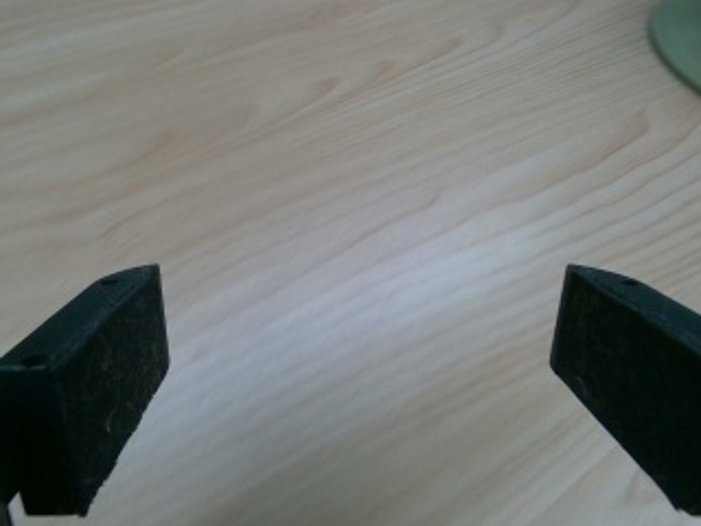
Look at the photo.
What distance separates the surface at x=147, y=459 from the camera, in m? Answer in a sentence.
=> Relative to the camera, the surface at x=147, y=459 sits at a depth of 0.148 m.
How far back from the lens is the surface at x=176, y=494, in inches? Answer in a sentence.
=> Along the camera's viewing axis, the surface at x=176, y=494 is 5.7 in out.
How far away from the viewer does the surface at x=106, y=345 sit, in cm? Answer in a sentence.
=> In camera coordinates, the surface at x=106, y=345 has a depth of 7.2 cm.
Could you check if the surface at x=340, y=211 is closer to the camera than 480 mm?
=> yes
